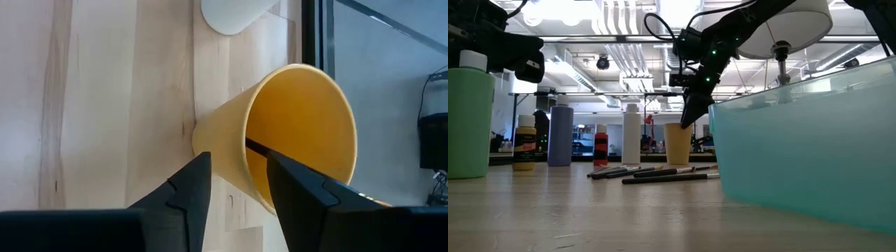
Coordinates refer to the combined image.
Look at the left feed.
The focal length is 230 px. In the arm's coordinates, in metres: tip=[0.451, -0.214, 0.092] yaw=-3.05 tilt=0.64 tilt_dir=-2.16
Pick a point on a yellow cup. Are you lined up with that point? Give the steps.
Yellow cup: at (280, 133)
Spot straight below the gripper: (240, 162)
Error right in the picture ≈ 0.056 m
Error up in the picture ≈ 0.020 m
Picture right, in the arm's axes = (cos(yaw), sin(yaw)) = (cos(-3.05), sin(-3.05)) = (-0.996, -0.091)
Picture up, in the arm's axes = (-sin(yaw), cos(yaw)) = (0.091, -0.996)
Move = error right × picture right + error up × picture up = 0.056 × (-0.996, -0.091) + 0.020 × (0.091, -0.996) = (-0.054, -0.025) m
Goal = tip + move = (0.451, -0.214) + (-0.054, -0.025) = (0.397, -0.239) m
Distance to move = √((-0.054)² + (-0.025)²) = 0.060 m
Lined up (within 0.02 m)? 0.060 ≥ 0.02, so no
